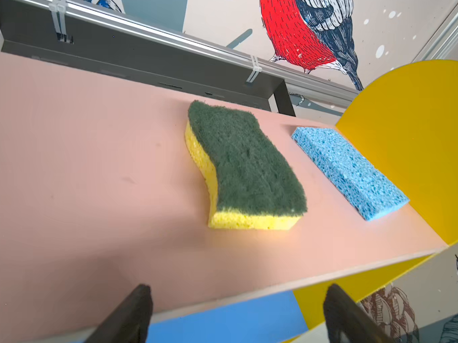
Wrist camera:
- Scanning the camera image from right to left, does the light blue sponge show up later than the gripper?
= no
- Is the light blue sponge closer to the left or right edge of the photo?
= right
